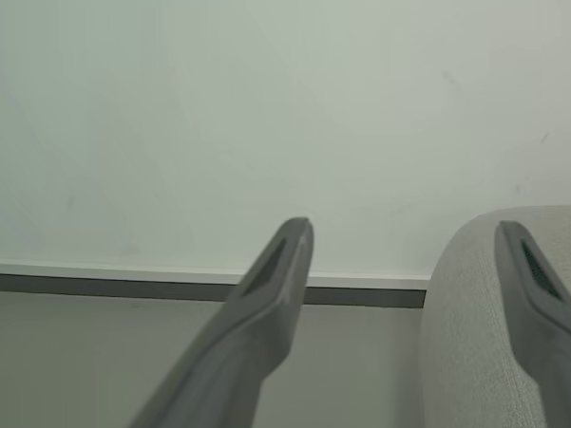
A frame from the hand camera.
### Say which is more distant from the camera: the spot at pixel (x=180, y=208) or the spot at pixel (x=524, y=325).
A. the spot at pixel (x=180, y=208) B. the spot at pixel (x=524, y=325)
A

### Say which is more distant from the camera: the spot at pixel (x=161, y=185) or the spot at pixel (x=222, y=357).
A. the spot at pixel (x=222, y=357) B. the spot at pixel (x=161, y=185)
B

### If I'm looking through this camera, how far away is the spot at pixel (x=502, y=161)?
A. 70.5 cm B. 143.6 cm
A

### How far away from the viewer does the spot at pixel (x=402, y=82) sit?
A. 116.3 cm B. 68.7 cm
B

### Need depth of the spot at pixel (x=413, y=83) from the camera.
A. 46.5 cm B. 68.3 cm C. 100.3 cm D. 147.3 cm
B

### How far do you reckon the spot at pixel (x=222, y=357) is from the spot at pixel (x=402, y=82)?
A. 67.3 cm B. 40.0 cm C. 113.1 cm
A

